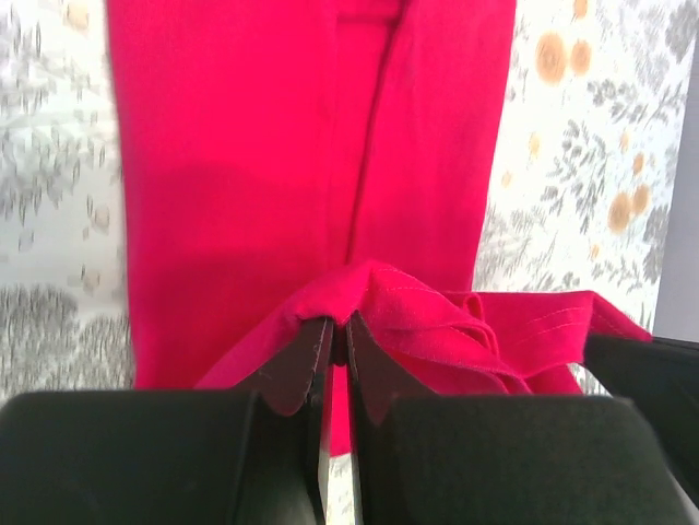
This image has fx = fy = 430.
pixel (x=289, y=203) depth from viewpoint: 23cm
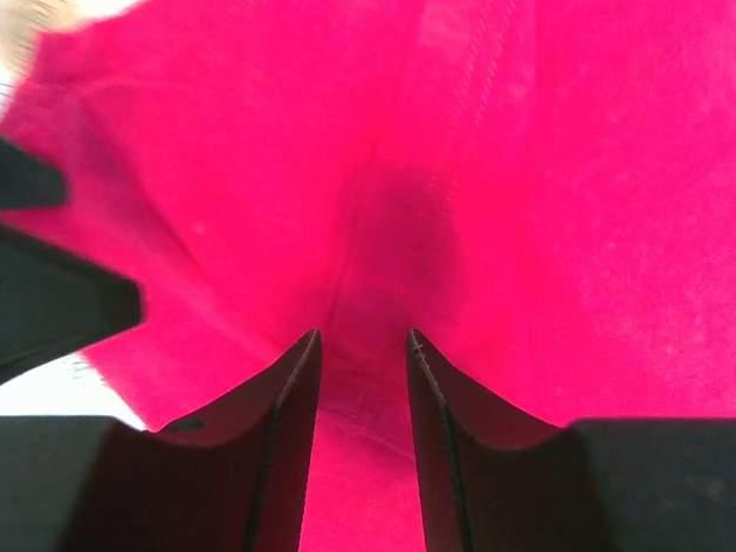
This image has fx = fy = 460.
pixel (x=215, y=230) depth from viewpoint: 16cm
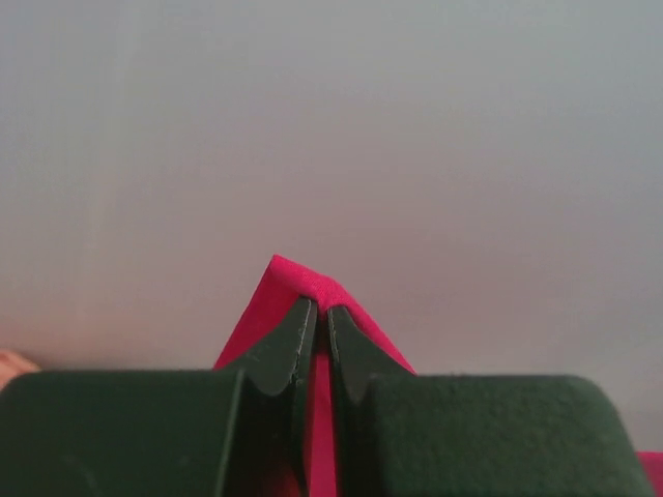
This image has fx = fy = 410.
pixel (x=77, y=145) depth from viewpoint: 24cm
